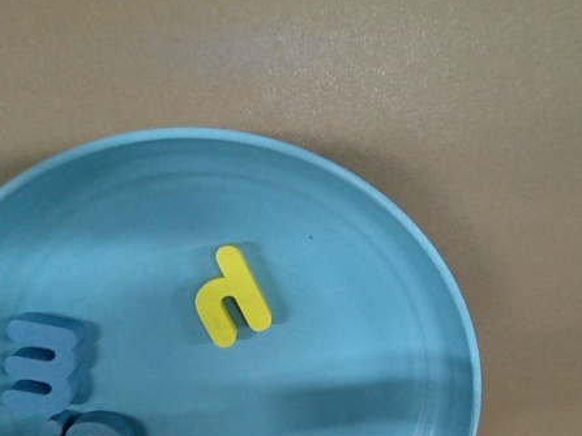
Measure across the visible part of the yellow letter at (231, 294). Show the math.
True size ≈ 2.3 cm
Edges: (197, 311), (256, 282)
Apparent size = √((256 − 197)² + (311 − 282)²) = 66 px
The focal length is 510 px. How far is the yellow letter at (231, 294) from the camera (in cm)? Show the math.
Distance from the camera = focal length × true size ÷ apparent size = 510 × 2.3 ÷ 66 = 17.8 cm
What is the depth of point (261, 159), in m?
0.163
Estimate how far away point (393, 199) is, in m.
0.186
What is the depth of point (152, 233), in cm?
17.7
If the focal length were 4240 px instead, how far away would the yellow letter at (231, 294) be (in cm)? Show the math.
Distance from the camera = focal length × true size ÷ apparent size = 4240 × 2.3 ÷ 66 = 147.8 cm
